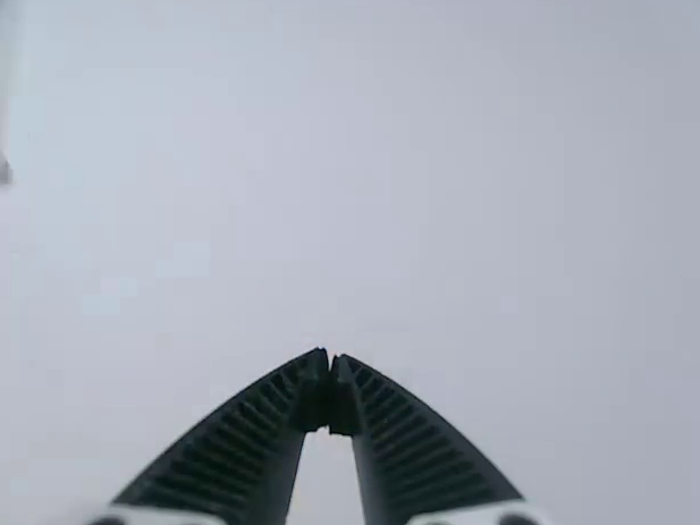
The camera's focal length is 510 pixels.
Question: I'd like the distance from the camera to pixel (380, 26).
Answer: 50.7 centimeters

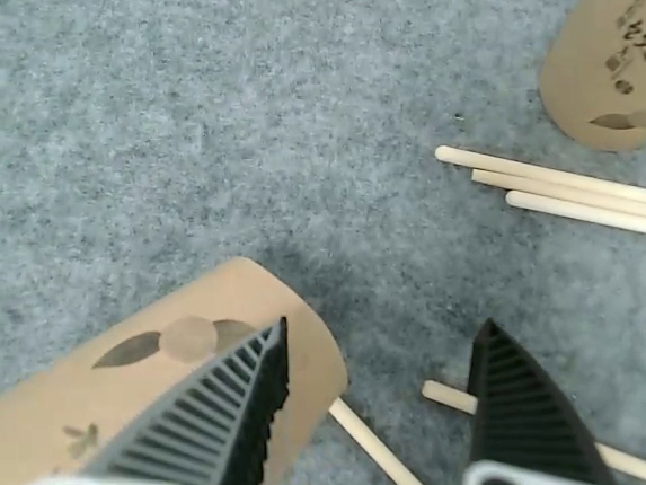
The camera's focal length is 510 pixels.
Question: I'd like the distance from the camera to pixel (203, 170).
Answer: 20.2 centimeters

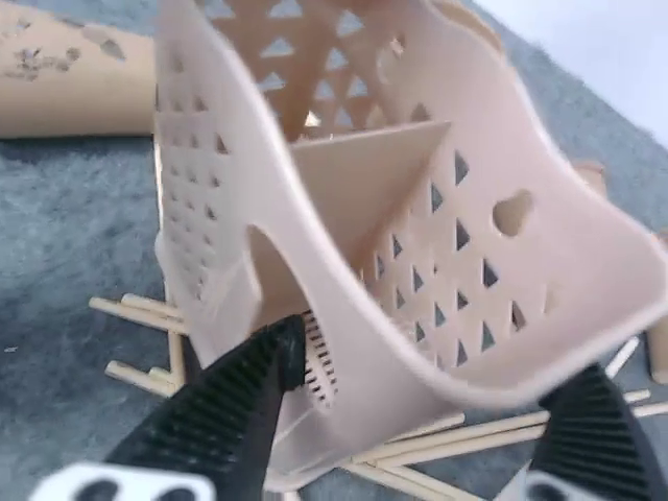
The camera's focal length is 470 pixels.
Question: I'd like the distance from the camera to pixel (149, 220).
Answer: 26.2 centimeters

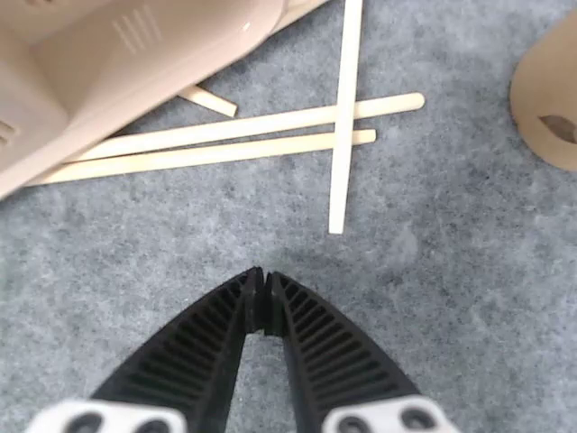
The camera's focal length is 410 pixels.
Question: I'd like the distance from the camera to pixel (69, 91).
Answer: 12.5 centimeters

